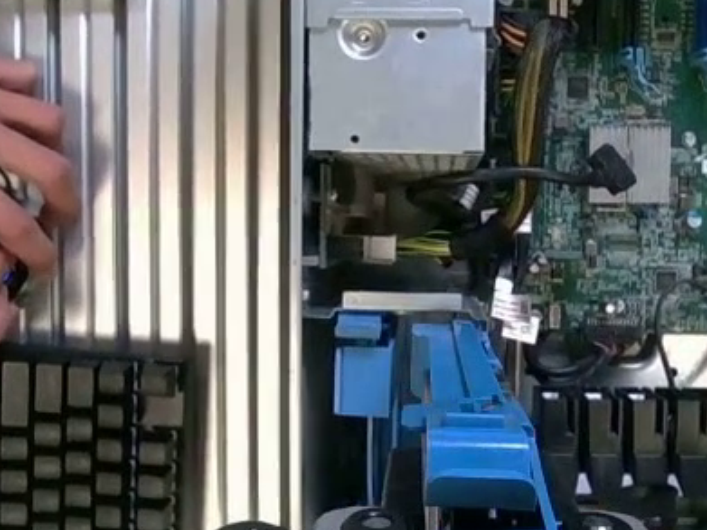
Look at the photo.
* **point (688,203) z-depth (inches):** 15
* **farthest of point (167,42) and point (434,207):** point (167,42)
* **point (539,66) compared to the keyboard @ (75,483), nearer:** point (539,66)
